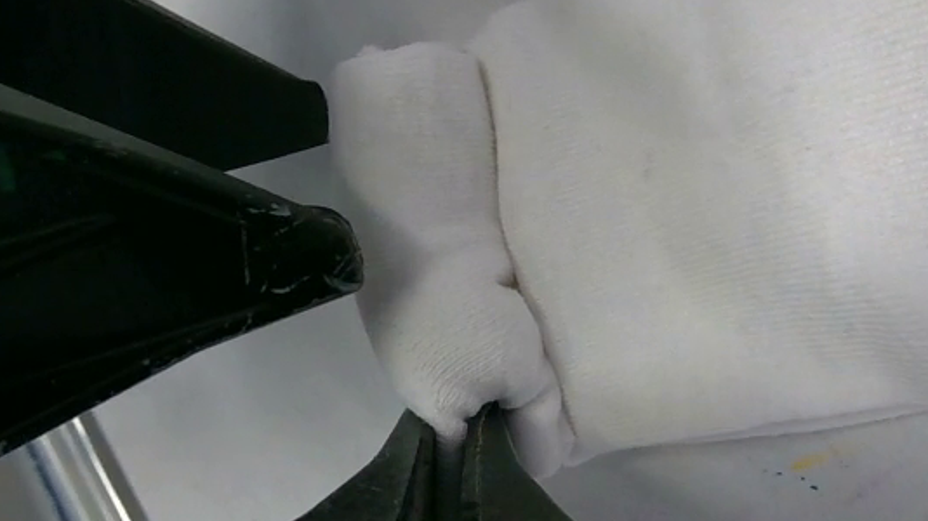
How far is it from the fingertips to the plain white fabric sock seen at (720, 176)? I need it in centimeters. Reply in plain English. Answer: It measures 7.2 cm.
